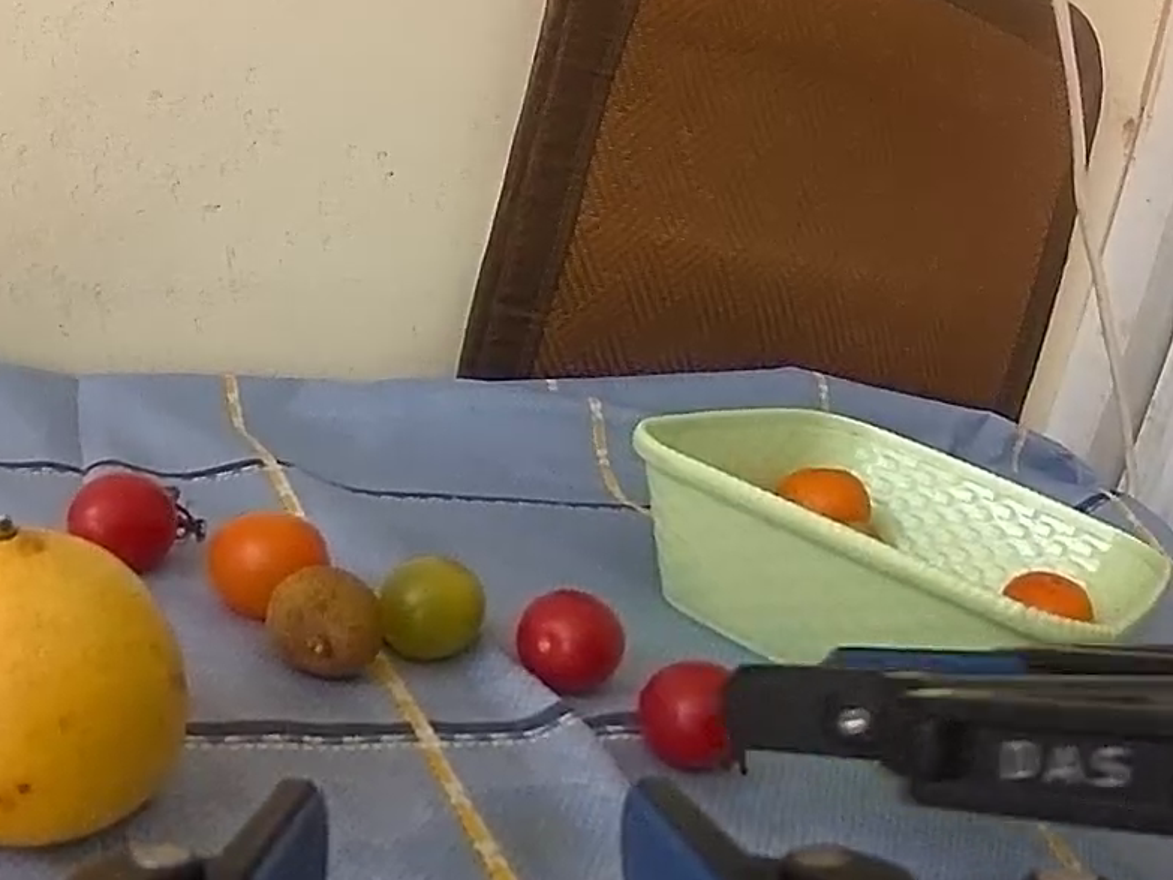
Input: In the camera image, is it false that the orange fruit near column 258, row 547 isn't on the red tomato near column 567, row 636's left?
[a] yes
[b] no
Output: a
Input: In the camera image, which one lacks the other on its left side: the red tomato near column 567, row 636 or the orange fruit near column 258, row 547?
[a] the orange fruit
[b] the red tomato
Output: a
